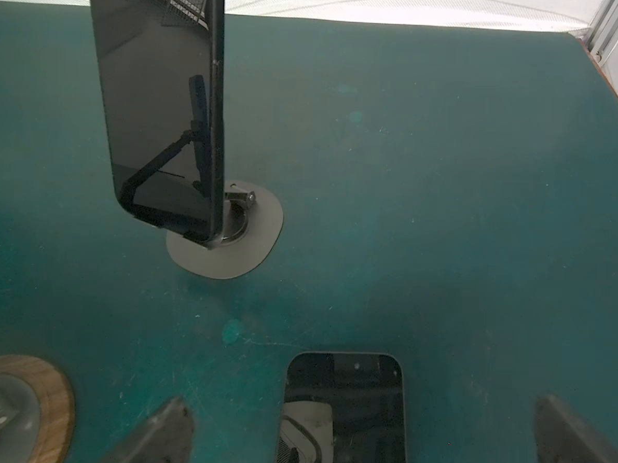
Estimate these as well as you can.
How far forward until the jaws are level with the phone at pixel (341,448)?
5.8 cm

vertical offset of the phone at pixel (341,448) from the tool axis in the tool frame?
10.8 cm down

